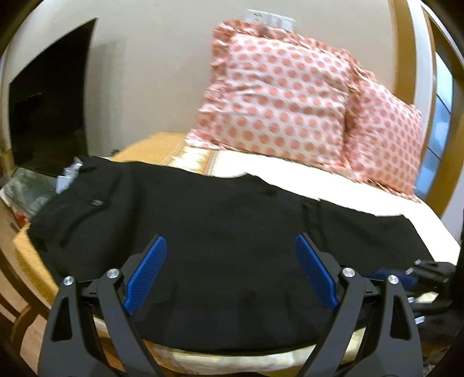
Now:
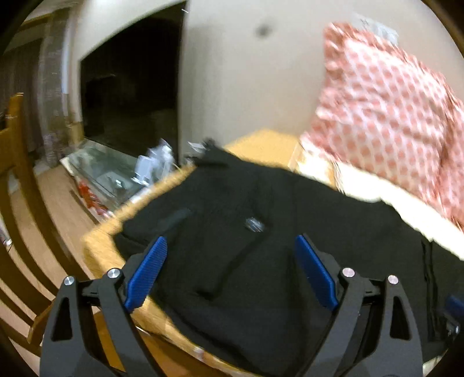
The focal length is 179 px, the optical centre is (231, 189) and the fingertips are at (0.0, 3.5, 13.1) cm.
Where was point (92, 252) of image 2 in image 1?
[23, 256]
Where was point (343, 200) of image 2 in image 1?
[194, 180]
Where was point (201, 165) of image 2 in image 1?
[80, 172]
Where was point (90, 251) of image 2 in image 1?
[21, 255]
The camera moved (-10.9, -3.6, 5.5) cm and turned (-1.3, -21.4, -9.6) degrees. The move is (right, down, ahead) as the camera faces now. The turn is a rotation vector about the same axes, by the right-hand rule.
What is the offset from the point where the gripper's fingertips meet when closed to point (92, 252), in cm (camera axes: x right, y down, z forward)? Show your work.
Match in image 1: (23, 256)
Lens distortion: too large to triangulate
Depth: about 13.6 cm
Right of the camera: about -14.5 cm
Down from the camera: about 6.6 cm
From the fingertips = (right, down, depth) - fingertips = (-14.5, 6.6, 13.6) - (0.0, 3.5, 13.1) = (-14.5, 3.1, 0.5) cm
Between the fingers? no
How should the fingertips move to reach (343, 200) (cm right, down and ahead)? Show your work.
Match in image 1: (194, 180)
Lens distortion: too large to triangulate
Depth: about 22.3 cm
Right of the camera: about 16.3 cm
Down from the camera: about 1.7 cm
From the fingertips = (right, down, depth) - fingertips = (16.3, 1.7, 22.3) - (0.0, 3.5, 13.1) = (16.3, -1.8, 9.2) cm
Between the fingers? no
